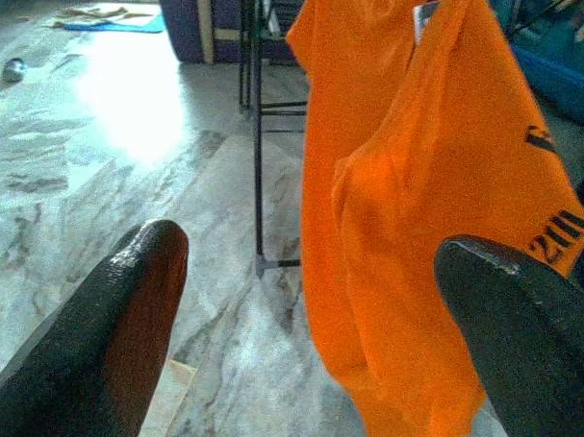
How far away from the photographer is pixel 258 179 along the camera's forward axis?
0.852m

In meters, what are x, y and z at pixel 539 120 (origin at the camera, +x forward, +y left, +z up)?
(0.208, -0.132, 0.052)

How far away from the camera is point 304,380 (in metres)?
0.780

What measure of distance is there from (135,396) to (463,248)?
74mm

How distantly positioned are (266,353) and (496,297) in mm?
791

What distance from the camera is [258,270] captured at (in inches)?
37.59

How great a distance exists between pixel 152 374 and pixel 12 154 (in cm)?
146.2

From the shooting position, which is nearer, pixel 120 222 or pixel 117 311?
pixel 117 311

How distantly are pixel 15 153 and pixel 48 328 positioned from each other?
1.469m

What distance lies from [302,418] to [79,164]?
999 millimetres

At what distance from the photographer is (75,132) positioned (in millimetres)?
1345

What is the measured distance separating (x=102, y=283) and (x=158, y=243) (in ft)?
0.059

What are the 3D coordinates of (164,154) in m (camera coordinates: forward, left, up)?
(1.282, 0.416, 0.210)

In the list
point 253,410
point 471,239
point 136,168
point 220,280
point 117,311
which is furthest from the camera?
point 136,168

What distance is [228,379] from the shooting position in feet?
2.533

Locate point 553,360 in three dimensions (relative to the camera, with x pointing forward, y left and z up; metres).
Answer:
(0.061, -0.041, -0.022)

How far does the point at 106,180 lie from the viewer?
46.24 inches

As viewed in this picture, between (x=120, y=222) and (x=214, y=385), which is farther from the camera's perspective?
(x=120, y=222)

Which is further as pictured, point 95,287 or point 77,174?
point 77,174

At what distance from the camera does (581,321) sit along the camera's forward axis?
0.060m

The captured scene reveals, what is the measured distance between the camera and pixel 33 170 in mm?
1186

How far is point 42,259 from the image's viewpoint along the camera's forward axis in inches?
37.27

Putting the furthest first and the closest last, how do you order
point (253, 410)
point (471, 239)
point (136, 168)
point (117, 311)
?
point (136, 168)
point (253, 410)
point (471, 239)
point (117, 311)
